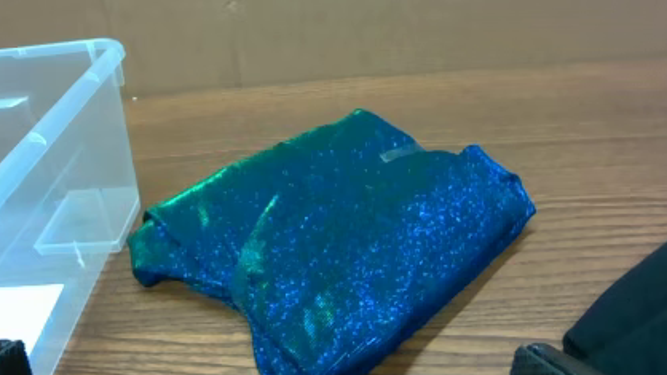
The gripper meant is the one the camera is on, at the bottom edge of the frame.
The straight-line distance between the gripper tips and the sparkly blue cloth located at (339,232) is 227 millimeters.
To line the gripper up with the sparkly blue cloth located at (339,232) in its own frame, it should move 42 millimeters to the right and 90 millimeters down.
